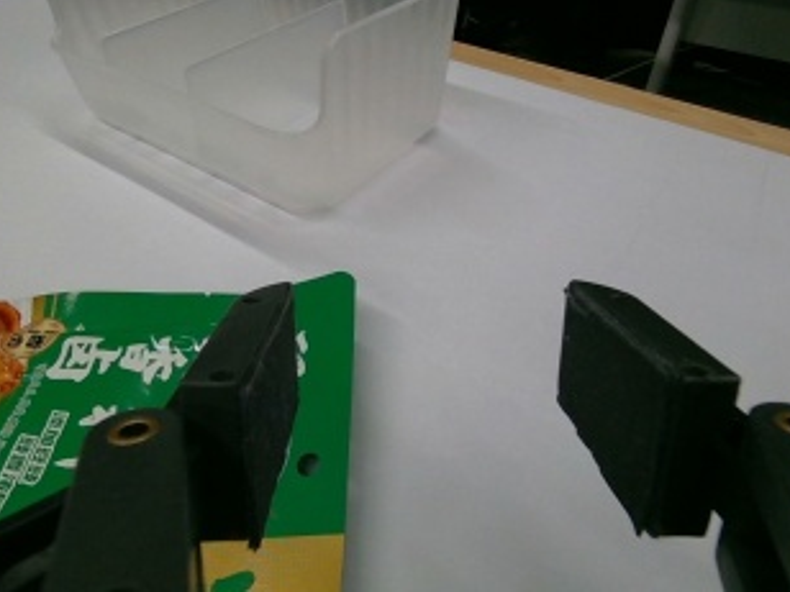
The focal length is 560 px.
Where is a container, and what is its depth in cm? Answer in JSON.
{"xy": [270, 73], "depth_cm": 32.3}
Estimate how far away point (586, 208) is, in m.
0.29
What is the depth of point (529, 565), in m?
0.17
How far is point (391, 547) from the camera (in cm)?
17.7
